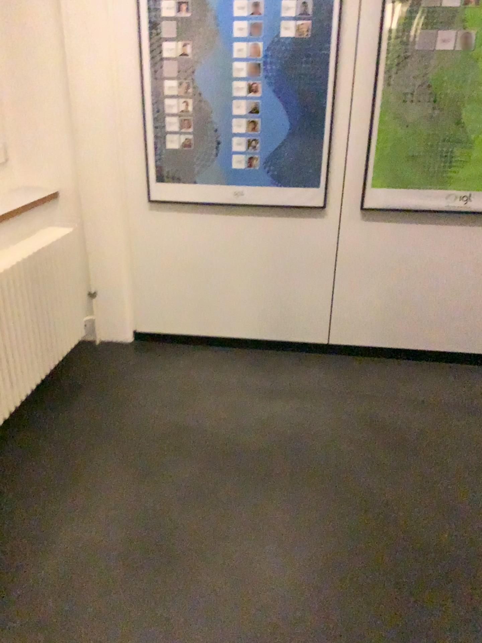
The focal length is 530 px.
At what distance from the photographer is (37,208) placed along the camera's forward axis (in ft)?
8.69

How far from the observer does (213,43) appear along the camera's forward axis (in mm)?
2459

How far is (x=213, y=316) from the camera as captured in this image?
3055 millimetres

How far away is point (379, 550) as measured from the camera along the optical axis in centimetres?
176

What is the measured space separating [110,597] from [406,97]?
2335 millimetres

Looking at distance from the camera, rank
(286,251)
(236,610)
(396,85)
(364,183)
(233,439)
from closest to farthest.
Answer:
(236,610) → (233,439) → (396,85) → (364,183) → (286,251)

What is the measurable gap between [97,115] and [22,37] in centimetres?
47

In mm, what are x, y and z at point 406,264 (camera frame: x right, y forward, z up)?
(873, 2795, 265)

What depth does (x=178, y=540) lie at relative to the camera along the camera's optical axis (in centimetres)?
178

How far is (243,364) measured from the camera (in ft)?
9.51

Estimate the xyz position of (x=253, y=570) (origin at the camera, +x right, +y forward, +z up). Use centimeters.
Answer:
(4, 167, -80)

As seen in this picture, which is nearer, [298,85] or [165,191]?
[298,85]

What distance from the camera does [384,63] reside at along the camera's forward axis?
2.42m

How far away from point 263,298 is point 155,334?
0.68m

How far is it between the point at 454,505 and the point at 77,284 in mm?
2054

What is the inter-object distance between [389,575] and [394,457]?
59 centimetres

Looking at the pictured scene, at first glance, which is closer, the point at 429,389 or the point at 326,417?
the point at 326,417

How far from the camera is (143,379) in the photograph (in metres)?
2.74

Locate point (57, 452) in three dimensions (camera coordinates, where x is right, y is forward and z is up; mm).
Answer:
(-744, 2180, -562)

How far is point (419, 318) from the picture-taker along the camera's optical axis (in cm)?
290

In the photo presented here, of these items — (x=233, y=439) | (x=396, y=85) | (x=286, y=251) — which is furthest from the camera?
(x=286, y=251)

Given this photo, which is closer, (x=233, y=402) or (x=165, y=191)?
(x=233, y=402)

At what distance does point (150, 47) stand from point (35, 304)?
1.30m
